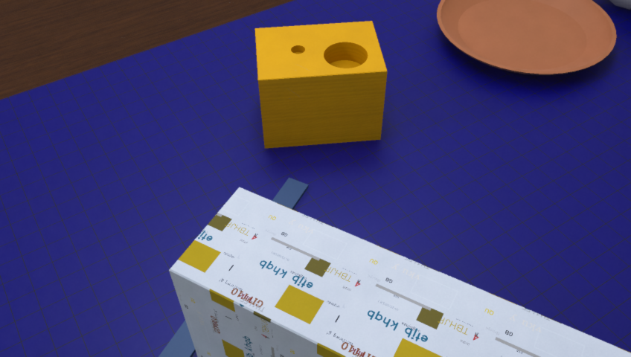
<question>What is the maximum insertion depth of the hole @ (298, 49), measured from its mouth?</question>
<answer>7 millimetres</answer>
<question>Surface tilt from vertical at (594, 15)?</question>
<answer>54°</answer>
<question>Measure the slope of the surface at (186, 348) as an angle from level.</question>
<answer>0°</answer>
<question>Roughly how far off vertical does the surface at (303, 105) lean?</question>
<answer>0°</answer>
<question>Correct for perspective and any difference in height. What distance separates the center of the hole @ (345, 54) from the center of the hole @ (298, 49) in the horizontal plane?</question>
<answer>40 millimetres</answer>
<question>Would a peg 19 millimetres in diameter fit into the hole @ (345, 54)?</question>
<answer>yes</answer>
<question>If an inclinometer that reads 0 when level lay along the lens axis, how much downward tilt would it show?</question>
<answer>47°</answer>
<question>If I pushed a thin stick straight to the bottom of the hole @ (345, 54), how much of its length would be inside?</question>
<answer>19 millimetres</answer>
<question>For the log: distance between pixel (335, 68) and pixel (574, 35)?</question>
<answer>306 millimetres</answer>
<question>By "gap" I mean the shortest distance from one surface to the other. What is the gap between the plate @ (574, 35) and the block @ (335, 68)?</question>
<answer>99 millimetres</answer>
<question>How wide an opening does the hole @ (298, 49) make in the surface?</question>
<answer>12 millimetres</answer>
